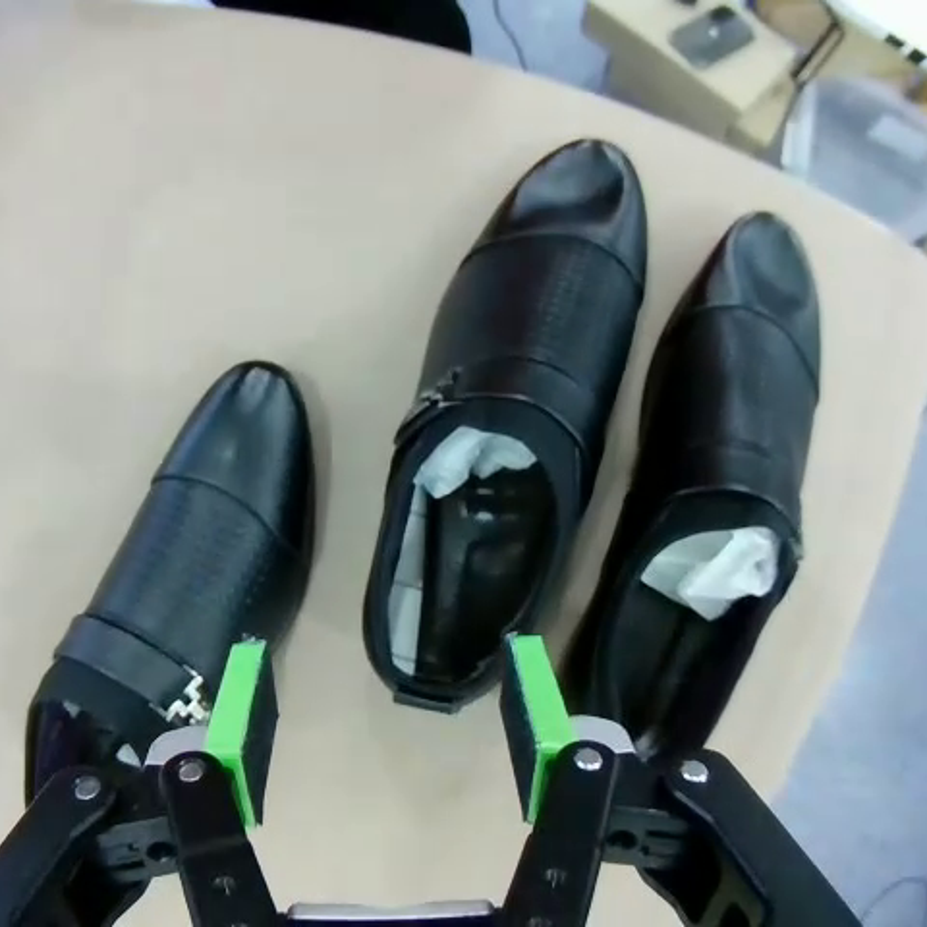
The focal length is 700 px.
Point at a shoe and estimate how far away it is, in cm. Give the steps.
Pixel: (476, 449)
Endpoints: (417, 398), (601, 449)
Span in pixels = √((601 - 417)² + (449 - 398)²) = 191 px
Actual span ≈ 7.3 cm
Distance = focal length · actual span / span in pixels = 700 · 7.3 / 191 = 26.8 cm
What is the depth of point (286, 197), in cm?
35.5
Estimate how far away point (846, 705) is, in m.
1.10
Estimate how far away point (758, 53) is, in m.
0.93
